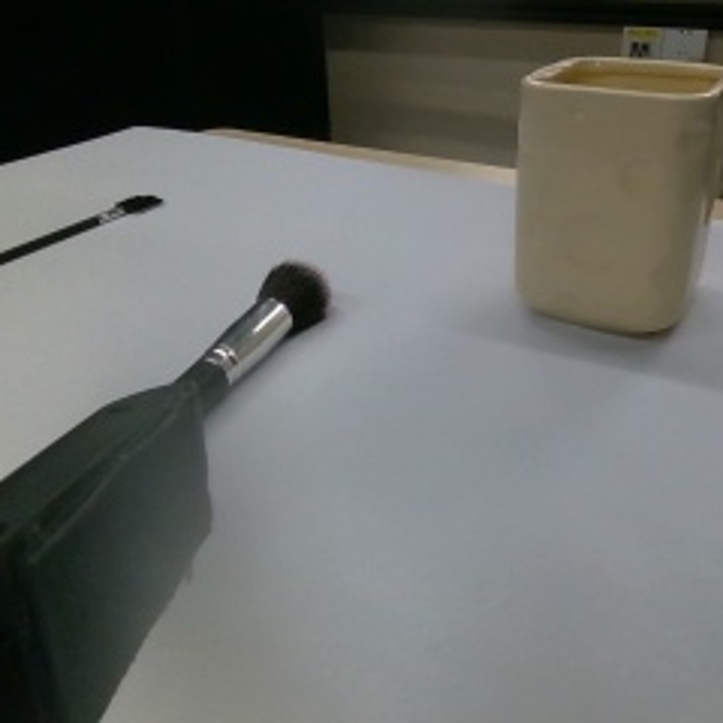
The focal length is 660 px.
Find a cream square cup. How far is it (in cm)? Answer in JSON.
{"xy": [625, 188], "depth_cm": 26.7}
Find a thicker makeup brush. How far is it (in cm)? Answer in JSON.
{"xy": [248, 335], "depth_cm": 28.6}
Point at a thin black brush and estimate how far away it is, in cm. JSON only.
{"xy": [37, 245], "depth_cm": 41.7}
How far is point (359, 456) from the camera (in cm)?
24.1
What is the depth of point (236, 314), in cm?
33.4
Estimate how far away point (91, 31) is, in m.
1.179
